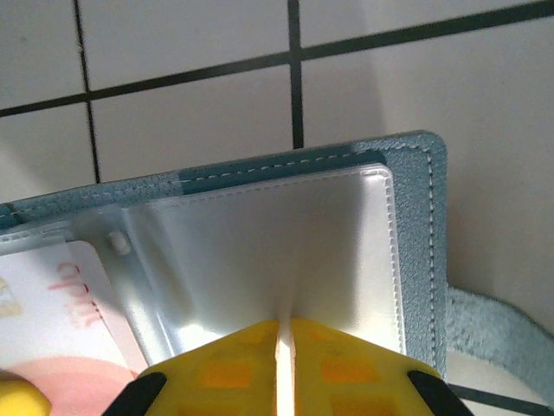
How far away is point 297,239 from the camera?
0.086 m

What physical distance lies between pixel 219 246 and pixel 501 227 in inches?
2.88

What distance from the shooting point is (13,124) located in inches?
7.03

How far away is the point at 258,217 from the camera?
86 mm

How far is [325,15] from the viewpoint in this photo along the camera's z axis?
99mm

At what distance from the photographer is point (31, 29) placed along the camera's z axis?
0.524 ft

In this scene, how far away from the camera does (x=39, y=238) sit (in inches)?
2.99

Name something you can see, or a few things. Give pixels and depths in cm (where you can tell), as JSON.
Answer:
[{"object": "whitish-pink card", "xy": [56, 299], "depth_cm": 8.1}, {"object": "clear sleeve", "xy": [277, 234]}]

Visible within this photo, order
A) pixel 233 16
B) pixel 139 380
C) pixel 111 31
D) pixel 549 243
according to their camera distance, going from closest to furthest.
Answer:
pixel 139 380
pixel 549 243
pixel 233 16
pixel 111 31

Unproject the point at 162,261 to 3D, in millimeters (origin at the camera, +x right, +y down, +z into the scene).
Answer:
(-31, 14, 93)

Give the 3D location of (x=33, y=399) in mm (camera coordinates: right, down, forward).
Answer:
(-66, 51, 93)

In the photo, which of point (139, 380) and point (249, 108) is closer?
point (139, 380)

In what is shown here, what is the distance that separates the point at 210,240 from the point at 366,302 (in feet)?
0.147

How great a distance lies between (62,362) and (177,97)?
0.304 ft

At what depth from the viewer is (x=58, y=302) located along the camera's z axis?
0.081 metres

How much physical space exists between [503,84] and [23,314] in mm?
128

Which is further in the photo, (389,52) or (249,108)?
(249,108)

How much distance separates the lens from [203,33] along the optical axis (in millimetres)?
118
